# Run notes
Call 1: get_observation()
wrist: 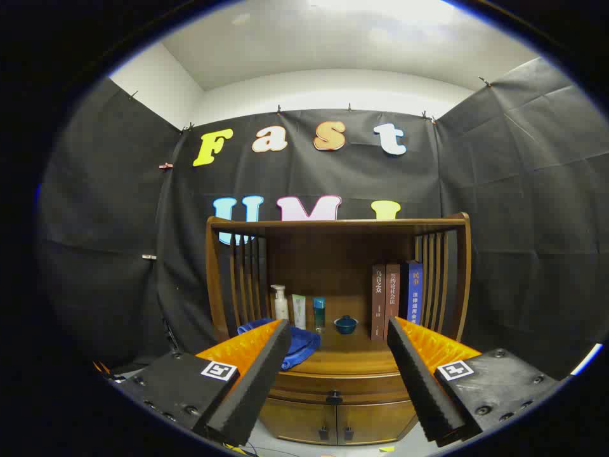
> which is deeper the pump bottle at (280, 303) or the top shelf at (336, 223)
the pump bottle
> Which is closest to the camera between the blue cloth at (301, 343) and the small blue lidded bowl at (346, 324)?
the blue cloth
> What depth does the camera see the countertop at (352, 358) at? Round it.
16 inches
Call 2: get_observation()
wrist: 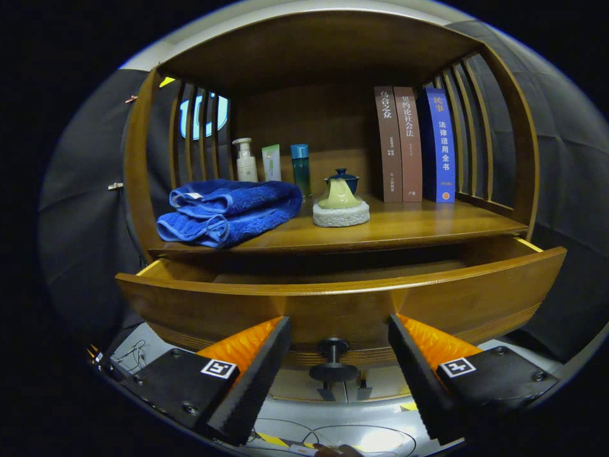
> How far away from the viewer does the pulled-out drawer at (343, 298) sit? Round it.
5 inches
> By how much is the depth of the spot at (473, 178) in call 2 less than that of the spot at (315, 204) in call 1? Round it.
32 inches
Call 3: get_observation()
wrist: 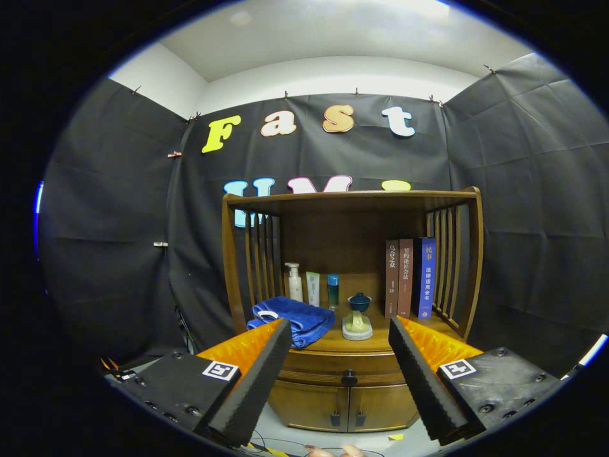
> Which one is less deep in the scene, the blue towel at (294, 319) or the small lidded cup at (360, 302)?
the blue towel
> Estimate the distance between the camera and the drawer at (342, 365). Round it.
14 inches
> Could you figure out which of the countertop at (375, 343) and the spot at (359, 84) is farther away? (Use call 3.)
the spot at (359, 84)
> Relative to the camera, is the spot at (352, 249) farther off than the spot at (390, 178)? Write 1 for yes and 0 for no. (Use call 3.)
0
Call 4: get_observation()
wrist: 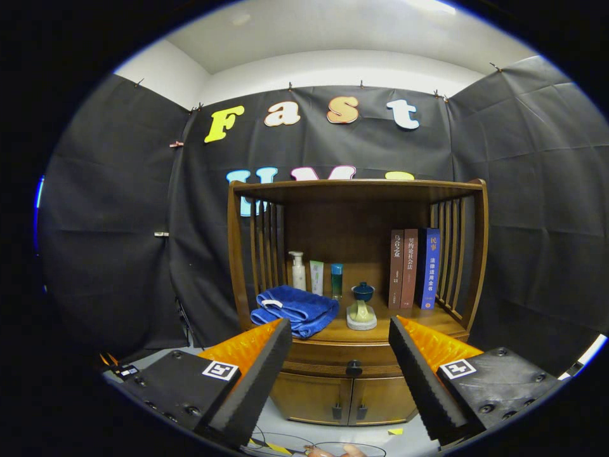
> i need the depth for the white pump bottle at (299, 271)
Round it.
26 inches
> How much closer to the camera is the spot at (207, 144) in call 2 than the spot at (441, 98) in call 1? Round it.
31 inches
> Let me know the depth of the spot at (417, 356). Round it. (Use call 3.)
3 inches
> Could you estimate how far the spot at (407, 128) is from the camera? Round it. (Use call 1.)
46 inches
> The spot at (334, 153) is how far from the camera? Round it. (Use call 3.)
43 inches
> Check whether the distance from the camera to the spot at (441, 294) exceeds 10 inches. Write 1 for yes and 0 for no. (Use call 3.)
1
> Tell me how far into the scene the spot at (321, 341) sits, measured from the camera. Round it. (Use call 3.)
17 inches
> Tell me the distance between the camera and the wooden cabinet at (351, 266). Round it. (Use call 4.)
28 inches
